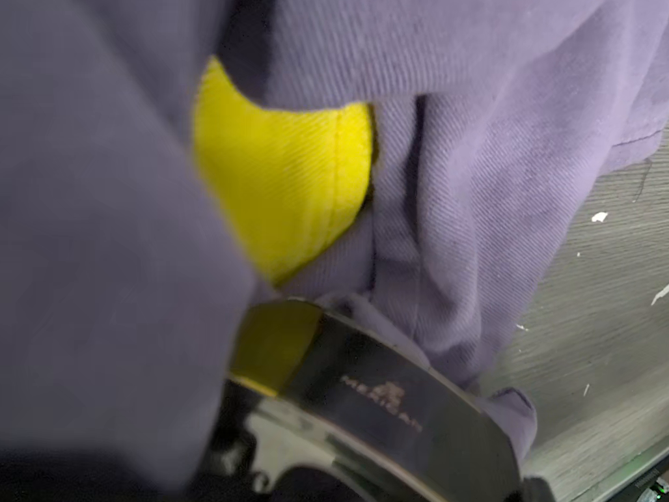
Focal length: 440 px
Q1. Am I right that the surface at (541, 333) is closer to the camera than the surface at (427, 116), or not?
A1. No.

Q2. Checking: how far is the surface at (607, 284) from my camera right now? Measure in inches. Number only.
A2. 8.9

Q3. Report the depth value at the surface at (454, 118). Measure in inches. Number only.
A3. 4.5

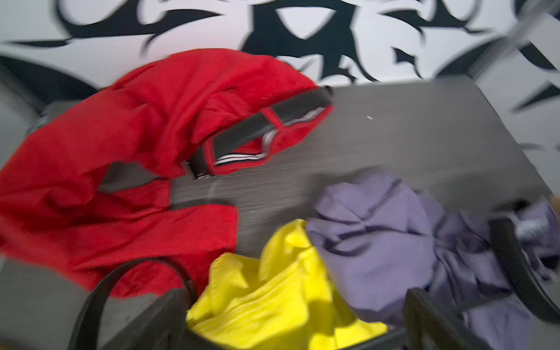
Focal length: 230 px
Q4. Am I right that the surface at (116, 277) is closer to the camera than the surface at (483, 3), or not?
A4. Yes.

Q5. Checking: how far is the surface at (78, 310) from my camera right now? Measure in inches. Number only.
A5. 14.0

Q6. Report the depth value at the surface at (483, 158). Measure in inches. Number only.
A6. 21.2

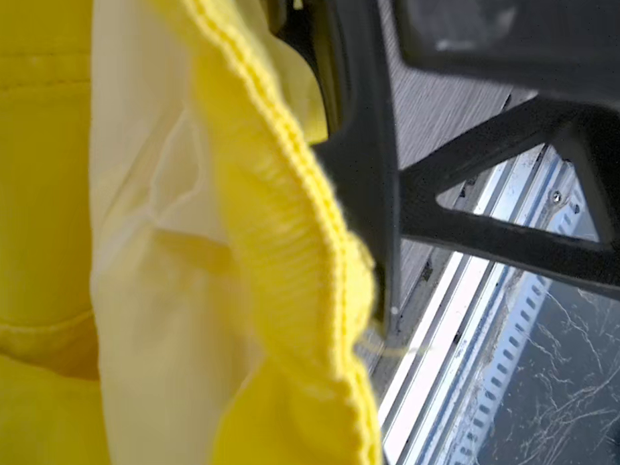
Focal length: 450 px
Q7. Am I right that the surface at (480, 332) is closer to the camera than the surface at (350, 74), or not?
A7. No.

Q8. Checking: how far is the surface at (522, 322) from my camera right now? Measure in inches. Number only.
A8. 14.6

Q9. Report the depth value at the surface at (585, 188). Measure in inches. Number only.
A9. 4.7

